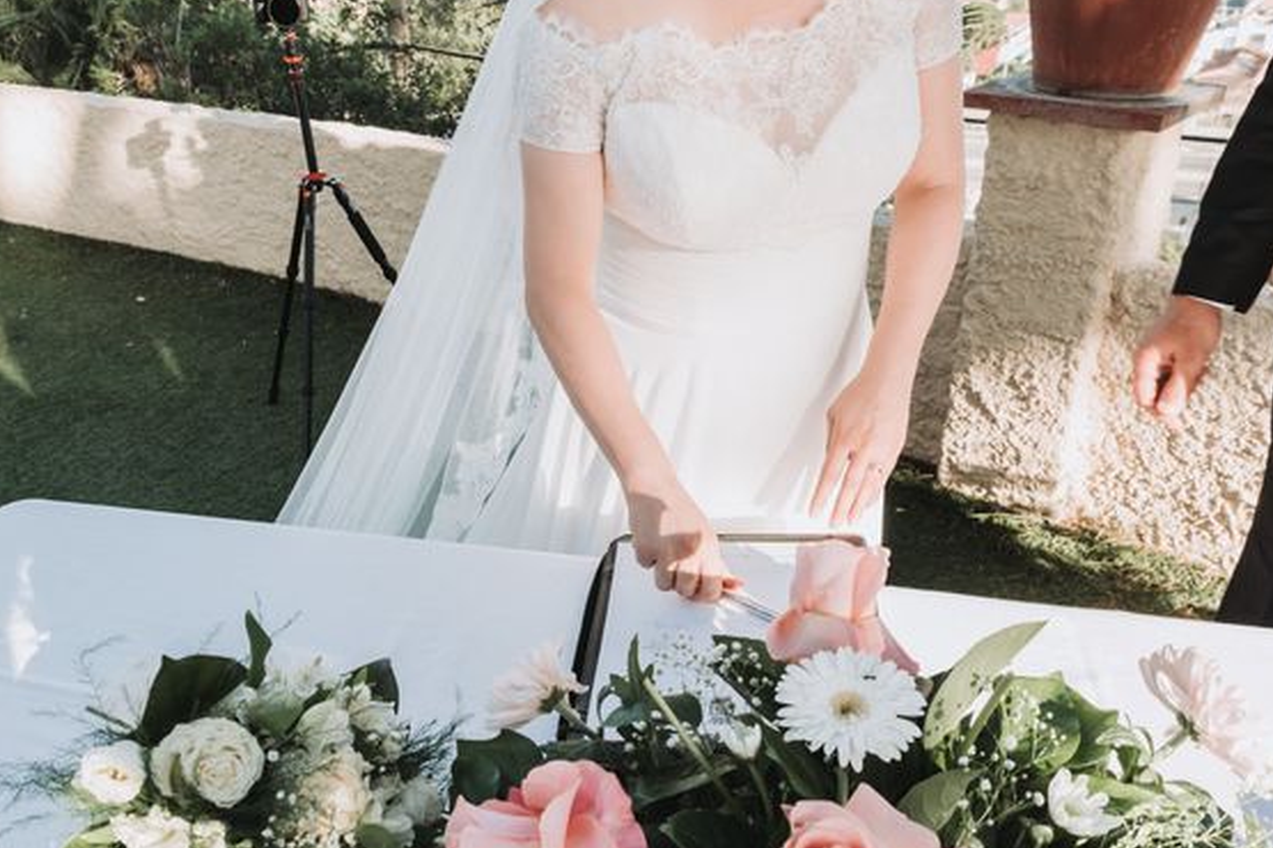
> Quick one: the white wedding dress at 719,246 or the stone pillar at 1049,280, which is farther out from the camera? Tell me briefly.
Probably the stone pillar.
